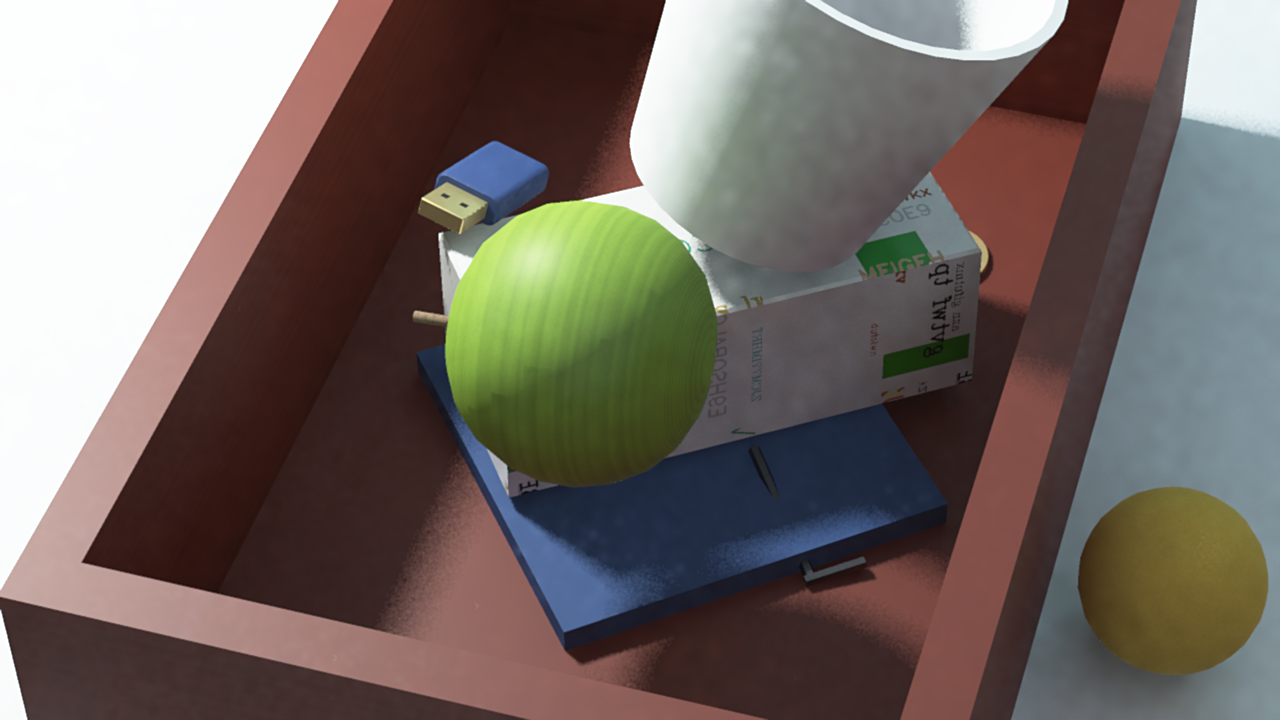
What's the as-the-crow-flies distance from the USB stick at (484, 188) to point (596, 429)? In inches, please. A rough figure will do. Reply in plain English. That's roughly 4 inches.
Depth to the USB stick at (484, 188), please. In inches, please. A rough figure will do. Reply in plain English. About 31 inches from the camera.
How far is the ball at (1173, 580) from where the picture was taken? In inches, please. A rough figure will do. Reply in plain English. Roughly 28 inches.
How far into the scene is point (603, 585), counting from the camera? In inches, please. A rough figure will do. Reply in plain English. Approximately 30 inches.
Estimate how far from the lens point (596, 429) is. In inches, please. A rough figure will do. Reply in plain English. Estimated at 27 inches.
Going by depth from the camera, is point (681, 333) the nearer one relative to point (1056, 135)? yes
